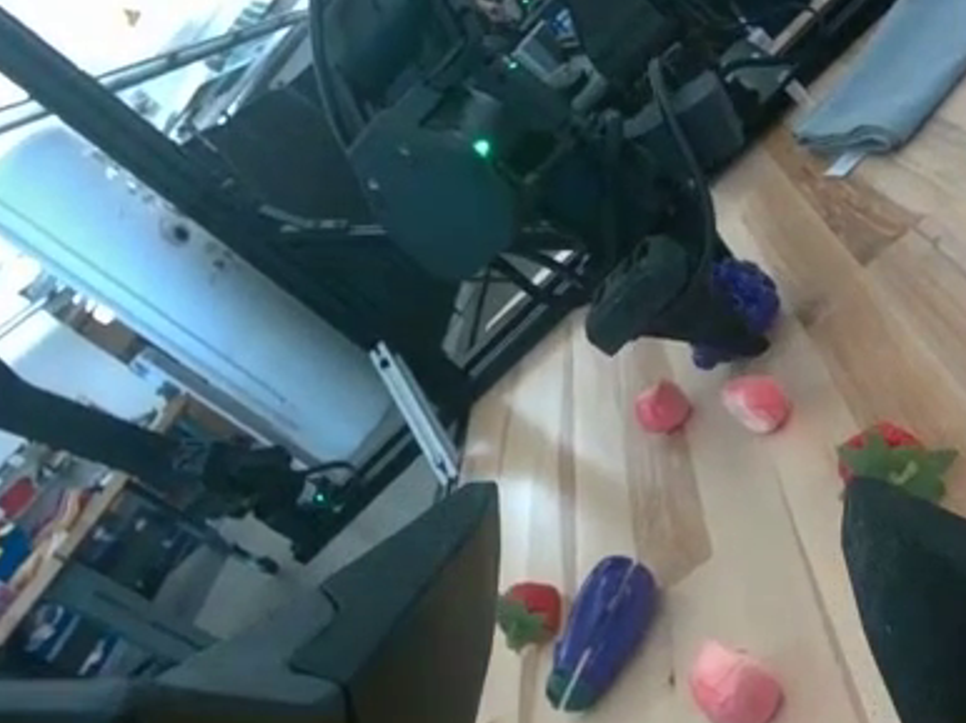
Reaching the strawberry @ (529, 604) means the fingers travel 47 millimetres left, 212 millimetres down and 264 millimetres forward.
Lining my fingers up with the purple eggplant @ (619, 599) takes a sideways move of 1 millimetre left.
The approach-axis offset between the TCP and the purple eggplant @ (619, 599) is 214 millimetres.
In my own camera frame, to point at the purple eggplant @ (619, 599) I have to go down.
